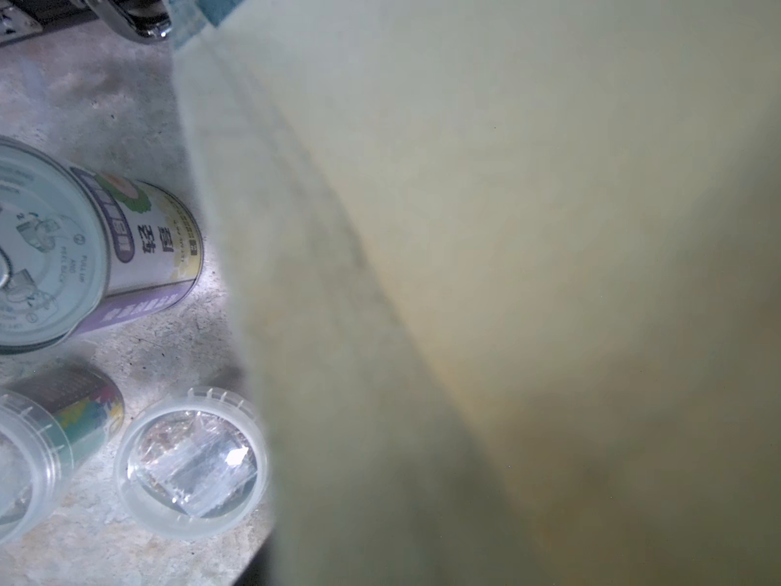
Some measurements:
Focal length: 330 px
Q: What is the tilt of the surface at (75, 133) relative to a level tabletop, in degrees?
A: 0 deg
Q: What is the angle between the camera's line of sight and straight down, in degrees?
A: 10 deg
